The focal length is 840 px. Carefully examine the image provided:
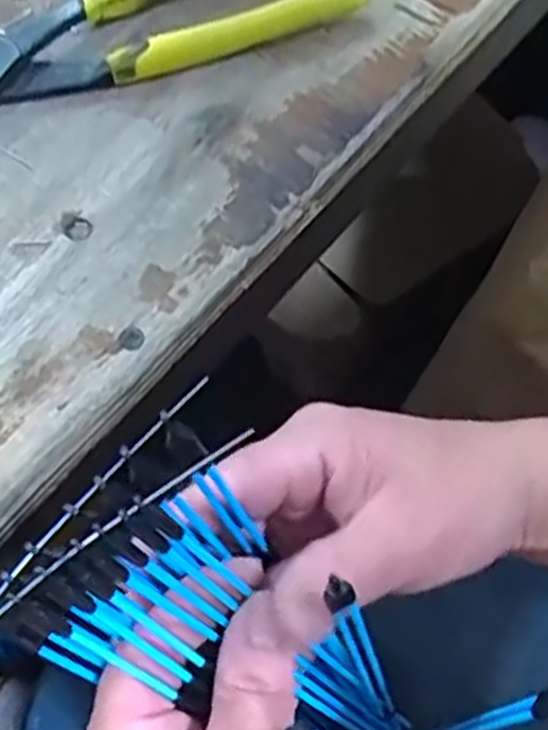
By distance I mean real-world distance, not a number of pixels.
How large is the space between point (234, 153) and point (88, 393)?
10.9 cm

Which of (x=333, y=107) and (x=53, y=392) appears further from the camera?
(x=333, y=107)

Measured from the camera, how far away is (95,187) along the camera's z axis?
31.6 centimetres

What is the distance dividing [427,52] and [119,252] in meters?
0.147

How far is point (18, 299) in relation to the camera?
0.293m

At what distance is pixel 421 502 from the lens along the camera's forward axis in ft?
0.811

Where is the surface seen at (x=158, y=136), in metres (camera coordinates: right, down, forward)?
(-0.044, -0.087, 0.326)

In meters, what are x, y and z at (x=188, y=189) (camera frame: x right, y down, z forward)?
(-0.032, -0.065, 0.314)

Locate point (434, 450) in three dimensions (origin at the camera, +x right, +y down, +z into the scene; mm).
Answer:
(50, 27, 261)

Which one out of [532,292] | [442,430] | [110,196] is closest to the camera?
[442,430]

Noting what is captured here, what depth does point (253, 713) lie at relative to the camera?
20.8cm

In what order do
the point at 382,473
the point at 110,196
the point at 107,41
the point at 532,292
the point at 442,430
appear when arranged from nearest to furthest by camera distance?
the point at 382,473
the point at 442,430
the point at 110,196
the point at 107,41
the point at 532,292

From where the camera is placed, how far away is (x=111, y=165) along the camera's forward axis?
0.320 meters

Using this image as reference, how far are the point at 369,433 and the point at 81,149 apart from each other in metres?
0.160

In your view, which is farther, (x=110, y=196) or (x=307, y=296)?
(x=307, y=296)

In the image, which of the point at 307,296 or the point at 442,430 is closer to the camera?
the point at 442,430

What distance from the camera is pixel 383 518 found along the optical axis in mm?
240

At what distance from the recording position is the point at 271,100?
33.2cm

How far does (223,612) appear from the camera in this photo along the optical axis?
22.8 centimetres

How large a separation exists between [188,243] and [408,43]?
125 mm

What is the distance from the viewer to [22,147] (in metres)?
0.321

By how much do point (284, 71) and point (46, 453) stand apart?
0.179 metres

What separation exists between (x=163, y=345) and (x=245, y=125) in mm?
97
